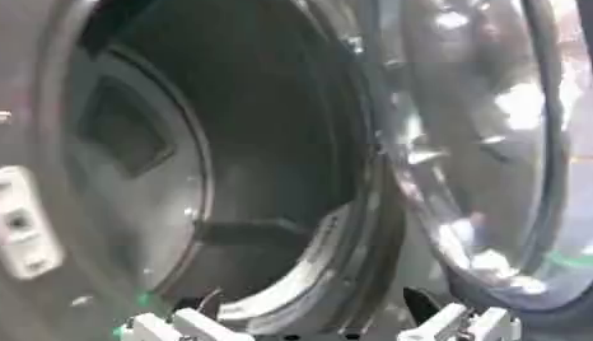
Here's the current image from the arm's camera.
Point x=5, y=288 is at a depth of 29.5 cm.
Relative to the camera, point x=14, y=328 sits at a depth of 29.6 cm.
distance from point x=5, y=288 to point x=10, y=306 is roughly 1.4 cm
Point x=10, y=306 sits 29.5 cm from the camera.
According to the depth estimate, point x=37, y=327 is 30.6 cm from the camera.
